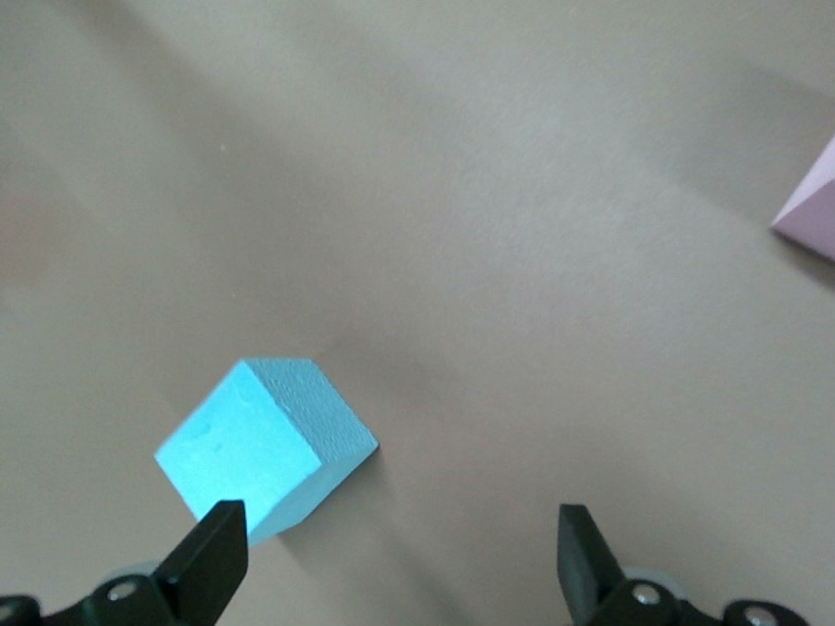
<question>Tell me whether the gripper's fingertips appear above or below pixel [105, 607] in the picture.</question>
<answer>above</answer>
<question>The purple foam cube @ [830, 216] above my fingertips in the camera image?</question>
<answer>yes</answer>
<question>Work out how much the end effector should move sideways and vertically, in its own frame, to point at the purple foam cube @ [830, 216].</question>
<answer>right 0.155 m, up 0.095 m</answer>
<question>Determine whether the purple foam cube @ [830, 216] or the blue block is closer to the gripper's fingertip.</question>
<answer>the blue block</answer>
